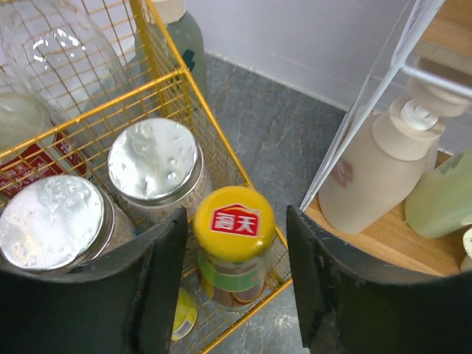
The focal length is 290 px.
If the image were rotated 90 degrees clockwise, would the jar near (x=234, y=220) be above or below the bottle near (x=438, y=206)? -> Above.
Someone behind the camera has a finger on the jar. Should I tell them to slide it right or left to reach the bottle near (x=438, y=206)? -> Right.
Assuming identical actual sizes, which would cover fewer pixels: the bottle near (x=438, y=206) or the jar? -> The bottle.
For the jar and the bottle near (x=438, y=206) to be equally far from the camera by moving only the bottle near (x=438, y=206), should the bottle near (x=438, y=206) go away from the camera or toward the camera? -> Toward the camera.
